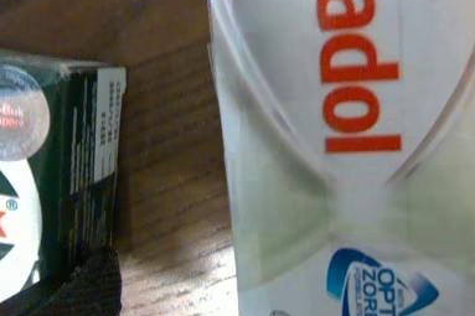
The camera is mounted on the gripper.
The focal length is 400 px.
### Is nudging the green pack to the left in the camera frame the way to close the gap between it and the gripper?
A. yes
B. no
B. no

### Which image direction, right or left, takes a centred tool toward the green pack?
A. left
B. right
A. left

